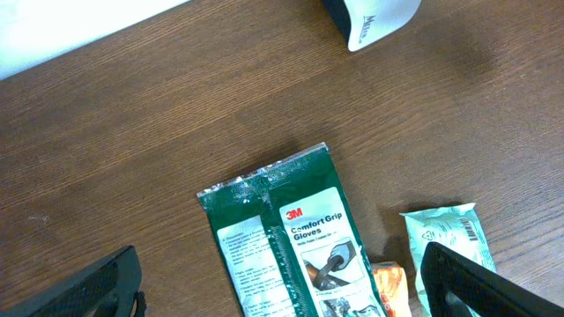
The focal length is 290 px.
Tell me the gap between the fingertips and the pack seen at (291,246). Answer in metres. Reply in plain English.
Roughly 0.184 m.
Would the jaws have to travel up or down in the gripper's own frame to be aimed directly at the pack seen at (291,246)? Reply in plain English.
Go down.
